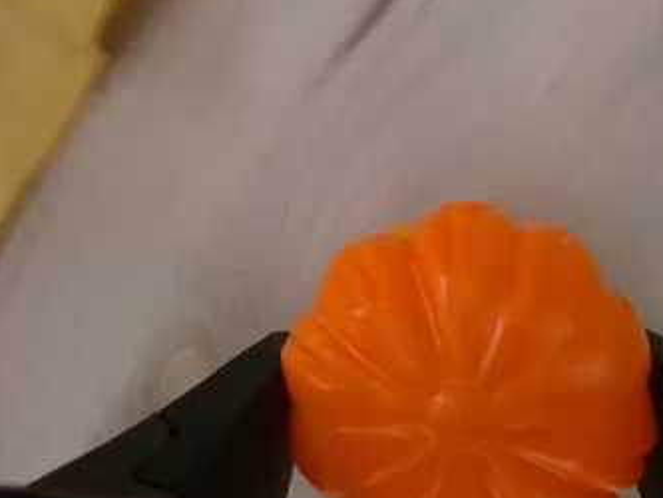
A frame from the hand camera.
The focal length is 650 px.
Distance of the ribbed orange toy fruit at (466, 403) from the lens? It's roughly 7.4 centimeters from the lens.
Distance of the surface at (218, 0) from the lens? It's roughly 11.4 centimeters from the lens.
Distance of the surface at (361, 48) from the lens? It's roughly 10.9 centimeters from the lens.
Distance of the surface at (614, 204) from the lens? It's roughly 10.0 centimeters from the lens.
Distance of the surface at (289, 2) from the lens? It's roughly 11.1 centimeters from the lens.
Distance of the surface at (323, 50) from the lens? It's roughly 11.0 centimeters from the lens.
